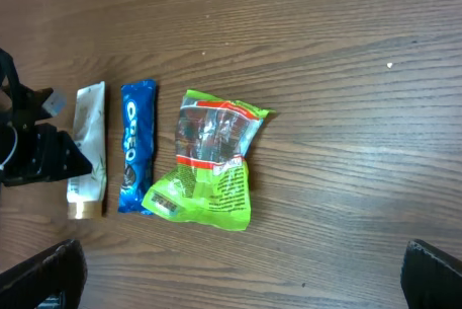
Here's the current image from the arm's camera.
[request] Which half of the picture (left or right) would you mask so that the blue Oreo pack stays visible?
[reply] right
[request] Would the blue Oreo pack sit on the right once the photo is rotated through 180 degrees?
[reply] yes
